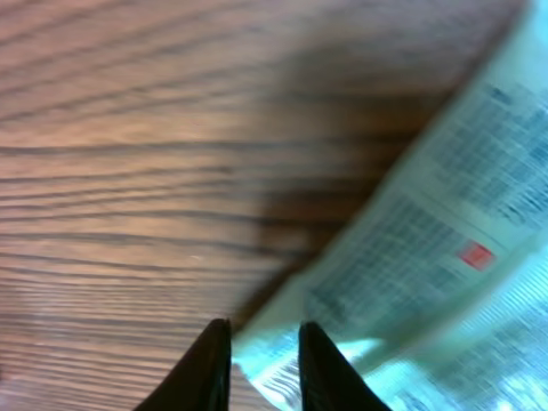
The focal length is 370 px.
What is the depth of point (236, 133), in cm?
10.6
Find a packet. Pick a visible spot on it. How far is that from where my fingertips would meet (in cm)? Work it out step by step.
Where the fingertips would meet: at (267, 340), depth ≈ 9.5 cm
Packet: at (516, 171), depth ≈ 8.6 cm
Ahead = object depth − fingertip depth = 8.6 − 9.5 = -0.9 cm
Right of the fingertips ≈ 5.8 cm
Down from the fingertips ≈ -4.2 cm
Distance = √(ahead² + right² + down²) = √((-0.9)² + 5.8² + (-4.2)²) = 7.2 cm
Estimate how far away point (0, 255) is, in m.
0.142
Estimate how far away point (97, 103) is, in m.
0.114
